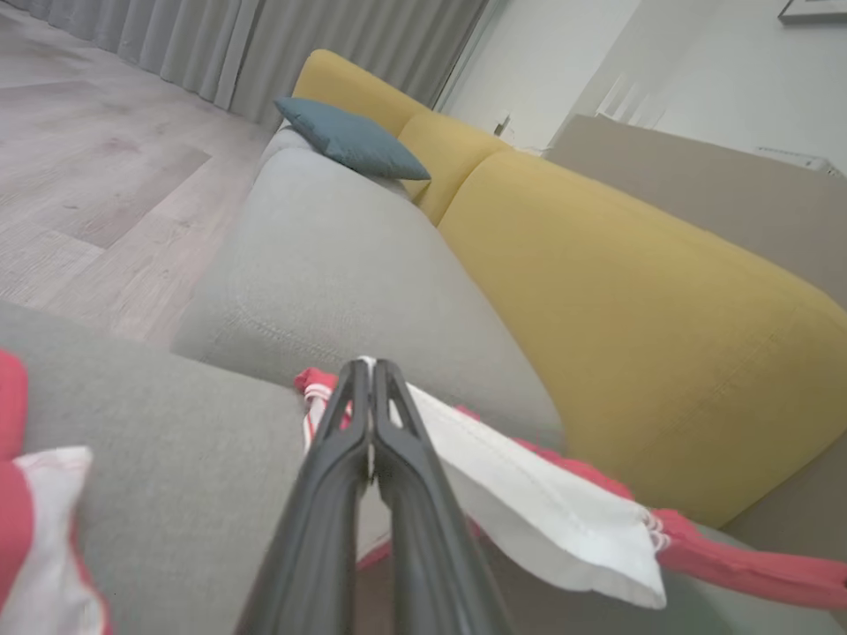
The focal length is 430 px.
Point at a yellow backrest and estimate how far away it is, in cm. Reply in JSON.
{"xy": [702, 360], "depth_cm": 56.0}
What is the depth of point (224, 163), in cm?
207.4
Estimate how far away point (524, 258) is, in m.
0.991
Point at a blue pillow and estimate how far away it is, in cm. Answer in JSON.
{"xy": [341, 133], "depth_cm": 145.9}
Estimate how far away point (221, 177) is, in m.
1.875
